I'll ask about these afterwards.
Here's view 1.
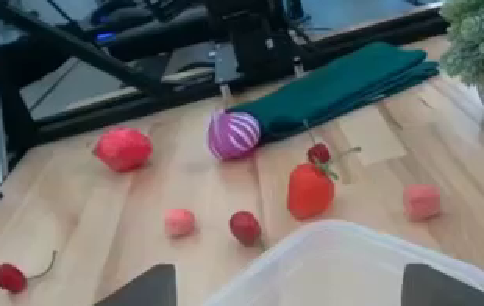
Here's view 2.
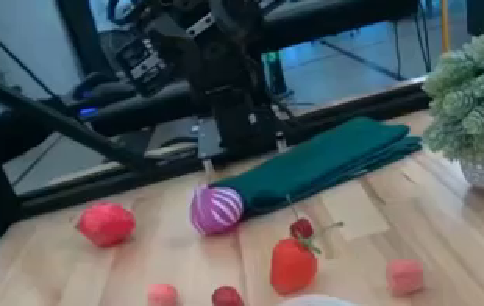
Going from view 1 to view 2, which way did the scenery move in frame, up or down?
down
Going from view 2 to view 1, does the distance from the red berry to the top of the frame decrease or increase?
decrease
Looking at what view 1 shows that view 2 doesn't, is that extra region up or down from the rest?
down
